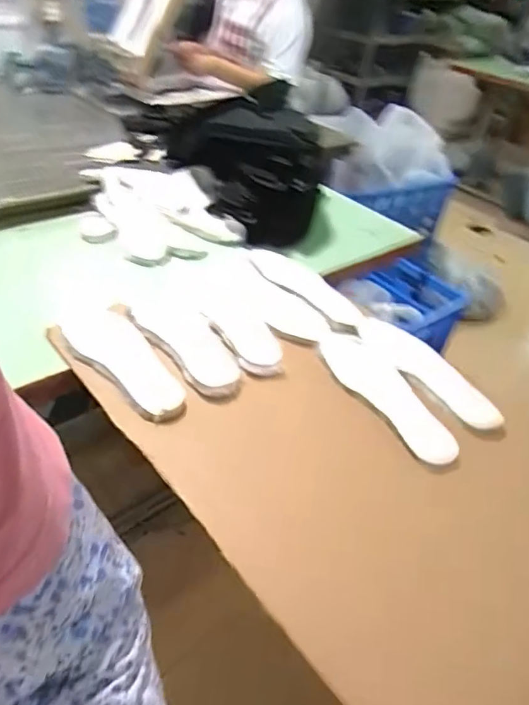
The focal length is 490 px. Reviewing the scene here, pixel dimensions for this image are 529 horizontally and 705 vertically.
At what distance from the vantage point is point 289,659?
45.6 cm

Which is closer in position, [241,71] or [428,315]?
[428,315]

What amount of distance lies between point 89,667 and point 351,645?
1.233 ft

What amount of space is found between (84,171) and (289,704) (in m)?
1.07

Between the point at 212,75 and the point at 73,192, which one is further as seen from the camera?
the point at 212,75

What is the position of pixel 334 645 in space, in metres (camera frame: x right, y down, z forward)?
(0.079, 0.329, 0.533)

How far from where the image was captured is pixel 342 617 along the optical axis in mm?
555

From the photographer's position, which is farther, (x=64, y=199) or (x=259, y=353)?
(x=64, y=199)

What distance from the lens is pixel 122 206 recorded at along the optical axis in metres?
1.06

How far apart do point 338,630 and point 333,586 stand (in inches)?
1.99

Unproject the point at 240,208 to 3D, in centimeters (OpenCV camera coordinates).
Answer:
(-5.0, -29.7, 105.1)

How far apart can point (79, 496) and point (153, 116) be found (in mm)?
1460

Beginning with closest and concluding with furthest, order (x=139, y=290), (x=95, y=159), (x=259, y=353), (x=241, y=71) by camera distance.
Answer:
(x=259, y=353) < (x=139, y=290) < (x=95, y=159) < (x=241, y=71)

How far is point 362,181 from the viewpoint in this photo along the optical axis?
5.749ft

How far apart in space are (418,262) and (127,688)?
1806 mm

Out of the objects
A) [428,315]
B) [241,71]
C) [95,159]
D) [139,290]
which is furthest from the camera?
[241,71]

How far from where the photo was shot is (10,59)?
179.7 centimetres

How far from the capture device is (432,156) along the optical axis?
2022mm

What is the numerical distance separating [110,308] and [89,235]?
0.925 feet

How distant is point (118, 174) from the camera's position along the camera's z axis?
3.625ft

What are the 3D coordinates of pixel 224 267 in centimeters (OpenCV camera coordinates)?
(-7.7, -16.3, 97.2)

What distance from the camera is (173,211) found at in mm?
1078

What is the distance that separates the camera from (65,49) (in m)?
1.75
